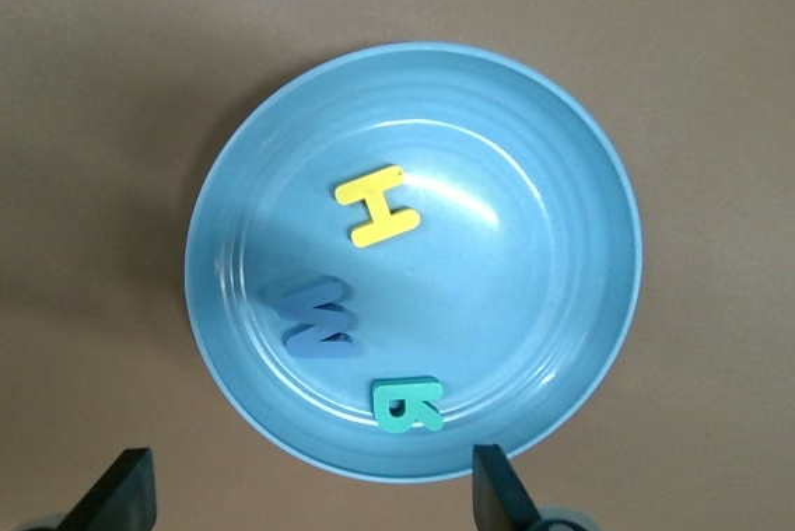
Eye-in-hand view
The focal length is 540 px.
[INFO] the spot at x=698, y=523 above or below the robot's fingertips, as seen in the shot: Below.
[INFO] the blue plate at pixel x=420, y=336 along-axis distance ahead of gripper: 9.8 cm.
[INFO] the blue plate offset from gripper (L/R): Right 4.5 cm.
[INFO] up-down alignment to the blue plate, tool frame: Up 1.0 cm.
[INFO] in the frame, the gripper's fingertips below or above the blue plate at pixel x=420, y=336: Below.
